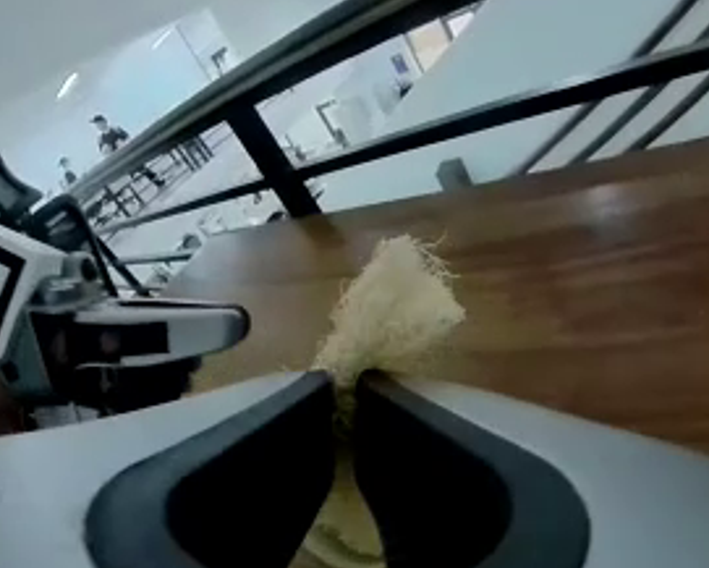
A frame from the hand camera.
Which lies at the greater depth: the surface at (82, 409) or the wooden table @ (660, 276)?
the wooden table @ (660, 276)
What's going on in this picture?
A gripper holds a pale, bristly object above a brown wooden surface, with dark railings and people in a bright room behind it.
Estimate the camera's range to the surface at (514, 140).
205.3 centimetres
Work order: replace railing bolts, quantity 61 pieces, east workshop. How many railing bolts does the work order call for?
The work order calls for 61 pieces.
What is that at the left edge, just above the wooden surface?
Another robot gripper, white and black
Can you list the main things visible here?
Gripper jaws, a bristly tan object, a wooden surface, metal railings, another robot gripper, people
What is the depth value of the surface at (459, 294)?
40.0 centimetres
